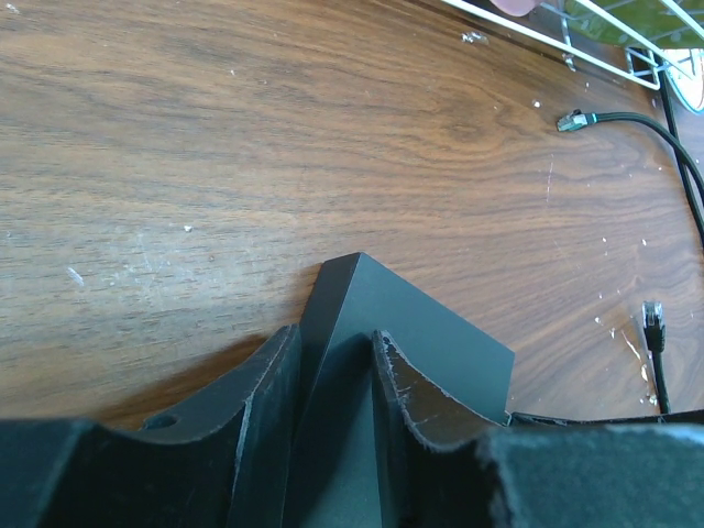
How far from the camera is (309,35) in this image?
185mm

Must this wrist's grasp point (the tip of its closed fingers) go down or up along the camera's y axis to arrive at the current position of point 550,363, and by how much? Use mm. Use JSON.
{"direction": "down", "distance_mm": 35}

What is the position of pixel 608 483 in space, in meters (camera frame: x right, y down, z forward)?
(0.018, 0.016, 0.031)

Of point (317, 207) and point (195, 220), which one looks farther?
point (317, 207)

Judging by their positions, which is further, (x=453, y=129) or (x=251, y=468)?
(x=453, y=129)

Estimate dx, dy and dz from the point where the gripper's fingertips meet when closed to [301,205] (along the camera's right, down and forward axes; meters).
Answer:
(-0.015, -0.049, 0.023)

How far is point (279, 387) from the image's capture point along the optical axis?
102 mm

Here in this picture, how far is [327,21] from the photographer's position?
0.631 feet

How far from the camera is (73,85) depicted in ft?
0.421

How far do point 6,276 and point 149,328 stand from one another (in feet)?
0.126

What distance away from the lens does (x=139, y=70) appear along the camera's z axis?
14.0 cm

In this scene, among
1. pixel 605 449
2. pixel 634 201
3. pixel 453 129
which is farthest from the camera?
pixel 634 201

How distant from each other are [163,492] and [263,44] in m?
0.169

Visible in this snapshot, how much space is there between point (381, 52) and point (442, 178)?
70mm

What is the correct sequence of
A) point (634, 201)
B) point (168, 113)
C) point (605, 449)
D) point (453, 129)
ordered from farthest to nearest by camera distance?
point (634, 201), point (453, 129), point (168, 113), point (605, 449)

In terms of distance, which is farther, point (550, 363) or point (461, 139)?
point (550, 363)

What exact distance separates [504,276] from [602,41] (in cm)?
24.4

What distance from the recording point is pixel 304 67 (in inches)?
7.13

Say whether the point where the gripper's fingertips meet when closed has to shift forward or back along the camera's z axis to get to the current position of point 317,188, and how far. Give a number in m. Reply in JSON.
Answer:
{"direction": "forward", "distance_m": 0.028}

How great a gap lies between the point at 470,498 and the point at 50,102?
0.489ft

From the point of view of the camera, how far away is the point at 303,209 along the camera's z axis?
0.171 m

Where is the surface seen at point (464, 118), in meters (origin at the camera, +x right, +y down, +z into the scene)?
(0.060, -0.085, 0.244)

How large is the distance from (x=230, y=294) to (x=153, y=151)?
2.10 inches

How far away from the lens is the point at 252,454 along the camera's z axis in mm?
75

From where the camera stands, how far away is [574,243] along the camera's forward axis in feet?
0.995

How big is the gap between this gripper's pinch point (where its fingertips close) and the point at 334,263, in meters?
0.030

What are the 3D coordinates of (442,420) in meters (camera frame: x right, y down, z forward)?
(0.014, 0.026, 0.074)
